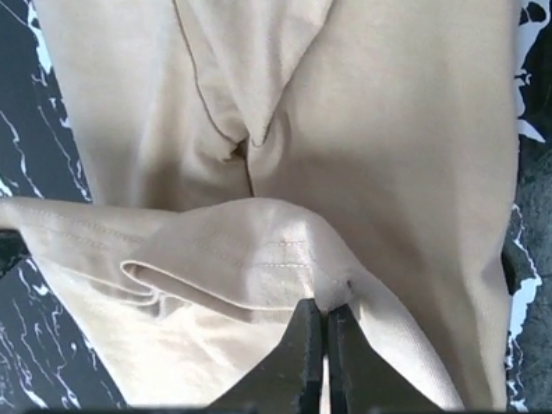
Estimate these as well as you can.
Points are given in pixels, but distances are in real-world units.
Going straight from the spot at pixel [66, 50] to the spot at pixel [102, 0] covers 38 mm.
Going straight from the spot at pixel [123, 236] to the spot at pixel [505, 240] covers 141 mm.
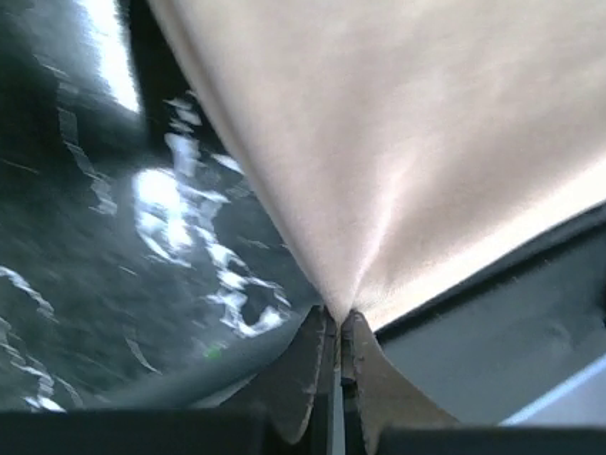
Going straight from the spot at pixel [167, 338] to the spot at pixel [542, 26] covers 187 mm.
Going straight from the spot at pixel [233, 301] to the spot at pixel [186, 325] covers 22 mm.
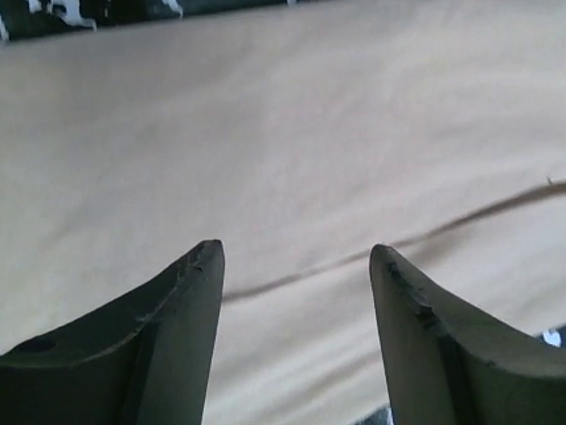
Going straight from the spot at pixel [99, 293] to the spot at pixel [366, 315] covers 132 mm.
Going straight from the spot at pixel [392, 391] to the spot at pixel [102, 154] covers 123 mm.
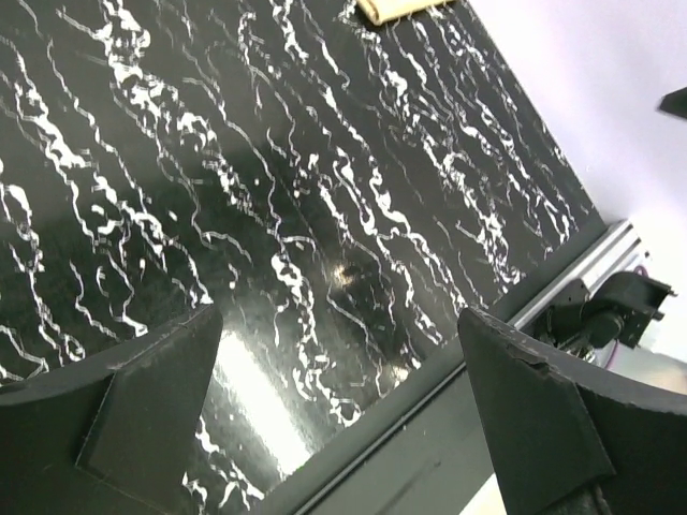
Going straight from the spot at pixel [575, 306] to the spot at pixel [638, 156] covers 332 mm.
Going straight from the spot at pixel [563, 38] to the spot at pixel [296, 287] covers 635 mm.
